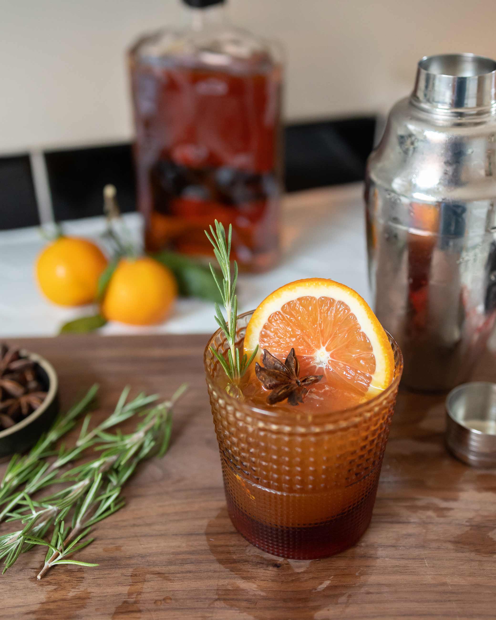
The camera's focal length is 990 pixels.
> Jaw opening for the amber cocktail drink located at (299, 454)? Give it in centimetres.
About 7.1 centimetres.
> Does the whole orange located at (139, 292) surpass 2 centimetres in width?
Yes
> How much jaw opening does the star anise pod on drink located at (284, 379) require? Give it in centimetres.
It's about 2.5 centimetres across.
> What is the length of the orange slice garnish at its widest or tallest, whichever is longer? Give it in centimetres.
Around 6.7 centimetres, longest side.
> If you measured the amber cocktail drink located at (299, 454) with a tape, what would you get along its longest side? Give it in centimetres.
That's around 10.8 centimetres.
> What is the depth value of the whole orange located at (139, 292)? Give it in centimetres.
68.6 centimetres or so.
